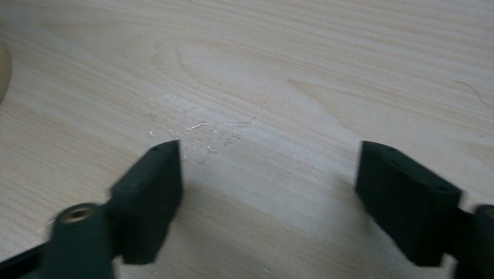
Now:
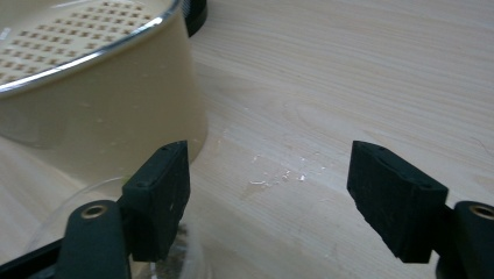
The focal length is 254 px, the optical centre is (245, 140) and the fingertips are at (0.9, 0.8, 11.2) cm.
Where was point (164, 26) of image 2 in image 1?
out of view
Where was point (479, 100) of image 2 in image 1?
[463, 25]
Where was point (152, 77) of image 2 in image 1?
out of view
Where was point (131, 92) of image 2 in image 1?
out of view
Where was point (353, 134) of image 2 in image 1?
[269, 87]
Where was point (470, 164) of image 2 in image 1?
[460, 125]
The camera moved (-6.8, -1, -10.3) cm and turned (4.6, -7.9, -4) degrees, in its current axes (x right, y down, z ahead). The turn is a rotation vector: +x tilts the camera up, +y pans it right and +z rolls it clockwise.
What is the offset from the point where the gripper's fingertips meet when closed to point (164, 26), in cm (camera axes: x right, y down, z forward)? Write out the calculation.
Same point in image 1: out of view, so can't triangulate
Depth by eye: about 13.5 cm
Right of the camera = (x - centre x) * depth / focal length = (164 - 245) * 13.5 / 254 = -4.3 cm
Down from the camera = (y - centre y) * depth / focal length = (26 - 140) * 13.5 / 254 = -6.1 cm
From the fingertips = (right, down, depth) - fingertips = (-4.3, -6.1, 13.5) - (0.9, 0.8, 11.2) = (-5.2, -6.9, 2.3) cm
Between the fingers? no
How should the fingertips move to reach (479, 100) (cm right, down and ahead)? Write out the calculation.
Same point in image 1: (463, 25)
Lens distortion: small
Without the rotation = (463, 25) rotated by (-4.6, 7.9, 4) degrees = (531, 52)
Shift in x = 531 - 479 = 52 px
Pixels from centre = 531 - 245 = 286 px
Depth = (focal length * move right - pixels from centre * move ahead) / shift = (254 * (-6.8) - 286 * (-10.3)) / 52 = (-1727.2 - (-2945.8)) / 52 = 1218.6 / 52 = 23.4 cm
Right of the camera: about 21.8 cm
Down from the camera: about -3.7 cm
From the fingertips = (right, down, depth) - fingertips = (21.8, -3.7, 23.4) - (0.9, 0.8, 11.2) = (20.9, -4.5, 12.2) cm
Between the fingers? no
